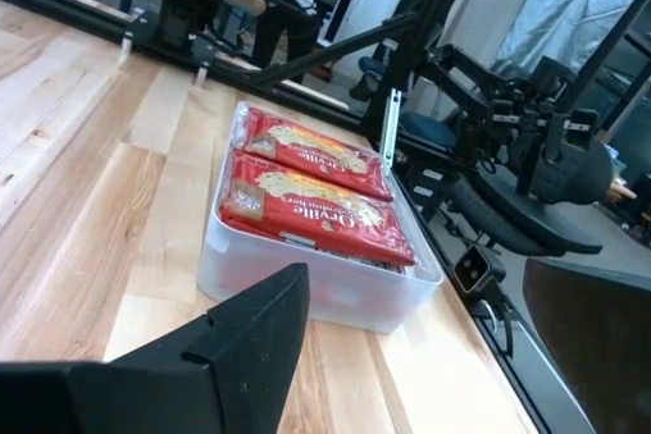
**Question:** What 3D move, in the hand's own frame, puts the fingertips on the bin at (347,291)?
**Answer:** 3.3 centimetres left, 11.3 centimetres down and 18.0 centimetres forward

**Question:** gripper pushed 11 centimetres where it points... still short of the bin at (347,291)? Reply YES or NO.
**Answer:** YES

